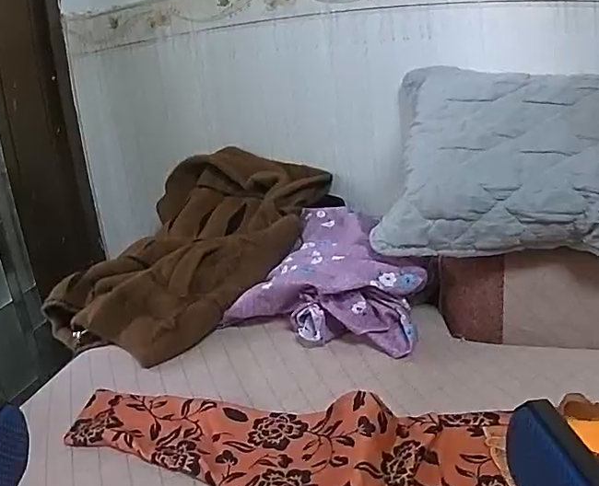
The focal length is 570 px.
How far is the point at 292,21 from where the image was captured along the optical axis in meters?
1.089

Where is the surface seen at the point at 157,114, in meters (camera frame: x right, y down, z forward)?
(-0.331, -0.302, 1.273)

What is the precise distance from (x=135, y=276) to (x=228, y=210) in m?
0.287

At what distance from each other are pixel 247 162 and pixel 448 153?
486 mm

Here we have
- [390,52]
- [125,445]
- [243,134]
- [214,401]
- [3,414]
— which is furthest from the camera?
[243,134]

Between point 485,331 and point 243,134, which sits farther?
point 243,134

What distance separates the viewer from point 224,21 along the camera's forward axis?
1135mm

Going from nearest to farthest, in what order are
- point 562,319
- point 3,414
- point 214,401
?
point 3,414 < point 214,401 < point 562,319

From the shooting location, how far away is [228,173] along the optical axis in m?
1.161

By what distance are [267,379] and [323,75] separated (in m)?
0.636

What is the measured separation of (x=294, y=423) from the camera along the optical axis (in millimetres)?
669

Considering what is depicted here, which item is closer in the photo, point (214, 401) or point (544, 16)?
point (214, 401)

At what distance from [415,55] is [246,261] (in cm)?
51.3

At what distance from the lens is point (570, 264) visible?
770 mm

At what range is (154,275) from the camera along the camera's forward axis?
90.3 cm

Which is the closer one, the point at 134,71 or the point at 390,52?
the point at 390,52

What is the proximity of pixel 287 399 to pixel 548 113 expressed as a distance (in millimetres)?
595

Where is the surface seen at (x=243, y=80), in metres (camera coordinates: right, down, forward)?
(-0.117, -0.347, 1.171)

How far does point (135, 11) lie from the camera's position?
118.9 cm

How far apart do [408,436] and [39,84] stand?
1043 millimetres

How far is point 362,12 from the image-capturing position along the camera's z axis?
103.8 centimetres

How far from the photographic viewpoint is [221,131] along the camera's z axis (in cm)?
123.2

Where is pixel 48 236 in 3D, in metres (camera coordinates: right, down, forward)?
(-0.567, -0.015, 1.192)
